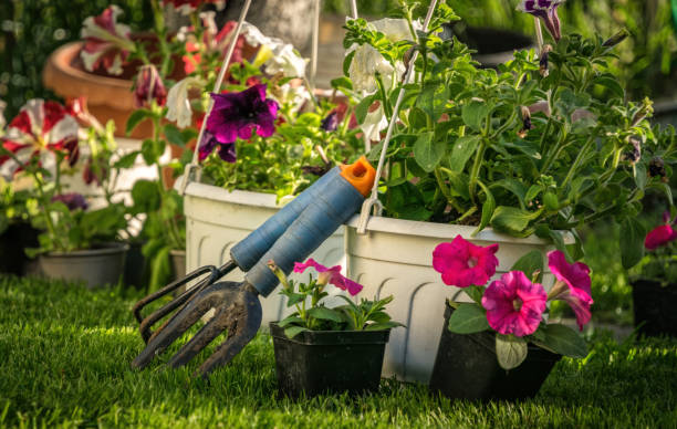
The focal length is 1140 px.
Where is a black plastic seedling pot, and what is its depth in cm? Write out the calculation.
Pixel: (483, 368)
Edge pixels: (435, 361), (547, 377)
Apparent span = sqrt((547 - 435)^2 + (377 - 361)^2) = 113 px
Real span ≈ 9.7 cm
Distance from the camera = focal length * real span / apparent span = 1140 * 9.7 / 113 = 97.9 cm
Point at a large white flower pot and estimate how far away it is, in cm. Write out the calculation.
Pixel: (417, 281)
Edge pixels: (384, 376), (466, 228)
Apparent span = sqrt((466 - 384)^2 + (376 - 228)^2) = 169 px
Real span ≈ 15.5 cm
Distance from the camera = focal length * real span / apparent span = 1140 * 15.5 / 169 = 104.6 cm
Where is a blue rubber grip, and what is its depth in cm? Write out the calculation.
Pixel: (306, 232)
Edge pixels: (253, 285), (353, 187)
Apparent span = sqrt((353 - 253)^2 + (285 - 187)^2) = 140 px
Real span ≈ 12.7 cm
Distance from the camera = focal length * real span / apparent span = 1140 * 12.7 / 140 = 103.4 cm
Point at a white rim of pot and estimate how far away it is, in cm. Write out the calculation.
Pixel: (444, 230)
Edge pixels: (346, 223), (572, 241)
Apparent span = sqrt((572 - 346)^2 + (241 - 223)^2) = 227 px
Real span ≈ 20.2 cm
Distance from the camera = focal length * real span / apparent span = 1140 * 20.2 / 227 = 101.4 cm
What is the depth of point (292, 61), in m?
1.264
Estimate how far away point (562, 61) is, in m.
0.976
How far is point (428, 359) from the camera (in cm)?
103.9
